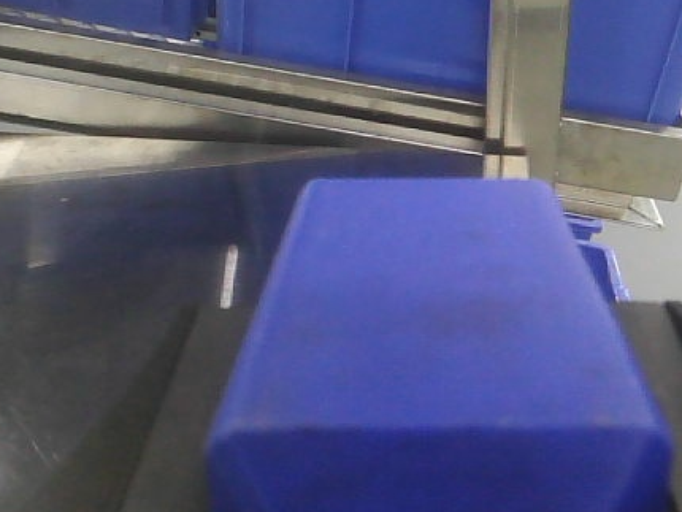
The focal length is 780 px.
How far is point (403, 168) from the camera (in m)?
0.650
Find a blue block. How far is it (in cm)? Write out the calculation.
Location: (436, 390)
Edge pixels: (237, 364), (635, 364)
Apparent span = 635 − 237 = 398 px
Actual span ≈ 3.9 cm
Distance = focal length × actual span / apparent span = 780 × 3.9 / 398 = 7.6 cm
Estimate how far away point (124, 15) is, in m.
0.781
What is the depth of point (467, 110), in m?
0.712
